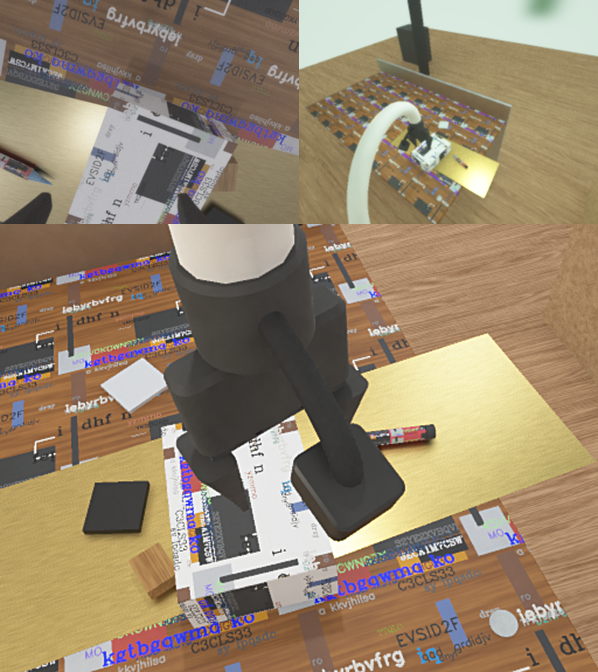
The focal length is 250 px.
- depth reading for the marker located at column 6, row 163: 340 millimetres.
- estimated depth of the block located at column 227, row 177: 342 millimetres.
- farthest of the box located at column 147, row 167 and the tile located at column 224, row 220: The tile.
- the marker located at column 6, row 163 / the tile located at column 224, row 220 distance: 325 millimetres.
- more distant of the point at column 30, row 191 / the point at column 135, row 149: The point at column 30, row 191.
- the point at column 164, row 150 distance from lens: 275 millimetres.
